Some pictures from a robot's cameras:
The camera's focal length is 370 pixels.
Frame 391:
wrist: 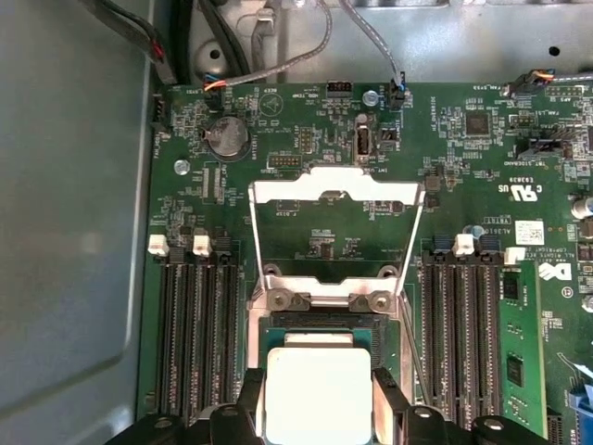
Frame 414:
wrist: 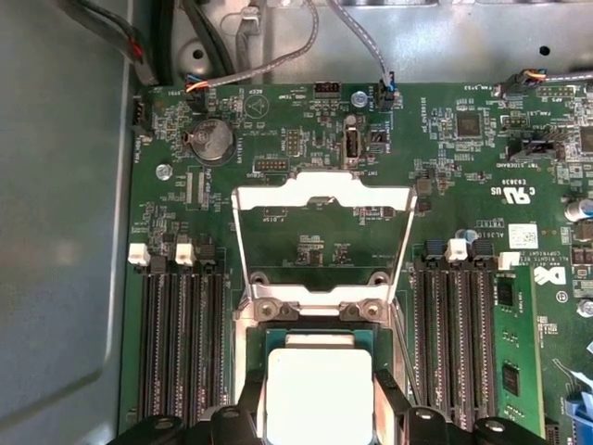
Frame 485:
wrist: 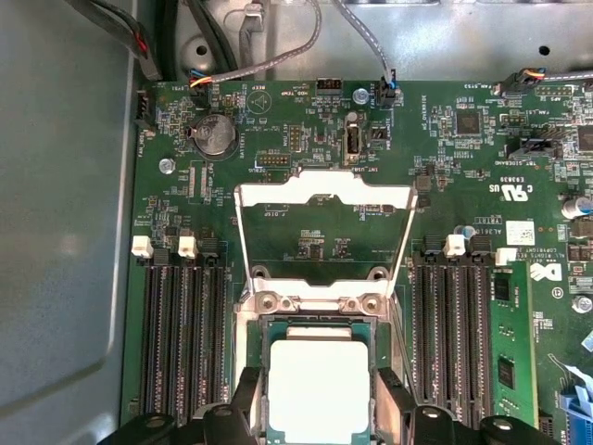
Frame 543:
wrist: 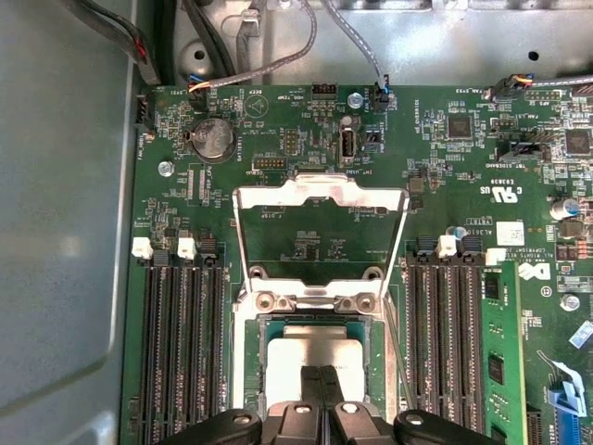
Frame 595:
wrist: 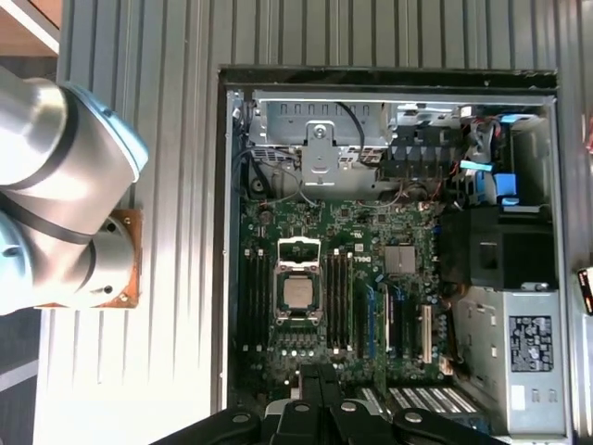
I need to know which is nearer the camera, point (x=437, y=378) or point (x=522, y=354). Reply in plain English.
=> Point (x=522, y=354), it seems.
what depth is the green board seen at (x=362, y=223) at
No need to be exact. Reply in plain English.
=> It's 23 inches away.
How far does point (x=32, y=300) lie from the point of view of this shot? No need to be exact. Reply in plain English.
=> Point (x=32, y=300) sits about 16 inches away.
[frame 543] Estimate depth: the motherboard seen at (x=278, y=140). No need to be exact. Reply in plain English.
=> About 7 inches from the camera.
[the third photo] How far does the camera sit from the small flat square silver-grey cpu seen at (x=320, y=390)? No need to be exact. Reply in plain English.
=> Depth: 6 inches.
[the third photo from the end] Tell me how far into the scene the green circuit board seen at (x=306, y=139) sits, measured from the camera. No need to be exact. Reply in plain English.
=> Maybe 7 inches.
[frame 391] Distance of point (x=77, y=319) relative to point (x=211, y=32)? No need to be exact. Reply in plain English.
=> Around 7 inches, point to point.
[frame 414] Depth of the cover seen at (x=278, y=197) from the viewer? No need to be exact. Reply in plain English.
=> Close to 5 inches.
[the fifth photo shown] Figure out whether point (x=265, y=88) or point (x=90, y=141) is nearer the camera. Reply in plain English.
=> That would be point (x=90, y=141).
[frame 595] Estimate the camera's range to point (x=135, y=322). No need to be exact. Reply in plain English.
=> 23 inches or so.
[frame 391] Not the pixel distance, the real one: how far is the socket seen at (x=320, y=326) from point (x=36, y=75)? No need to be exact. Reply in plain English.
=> Around 6 inches.
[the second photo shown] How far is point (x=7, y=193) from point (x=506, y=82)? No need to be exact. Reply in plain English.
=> I get 8 inches.
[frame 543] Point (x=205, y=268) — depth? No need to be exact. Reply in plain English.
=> Its depth is about 7 inches.
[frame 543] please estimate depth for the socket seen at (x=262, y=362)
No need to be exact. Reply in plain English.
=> About 7 inches from the camera.
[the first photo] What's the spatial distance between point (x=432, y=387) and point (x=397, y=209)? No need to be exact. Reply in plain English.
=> 3 inches
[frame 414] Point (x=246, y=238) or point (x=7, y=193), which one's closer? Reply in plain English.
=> The nearer one is point (x=7, y=193).
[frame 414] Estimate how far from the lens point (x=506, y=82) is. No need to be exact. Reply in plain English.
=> Point (x=506, y=82) sits about 7 inches away.
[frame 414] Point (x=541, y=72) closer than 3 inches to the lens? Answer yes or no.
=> No
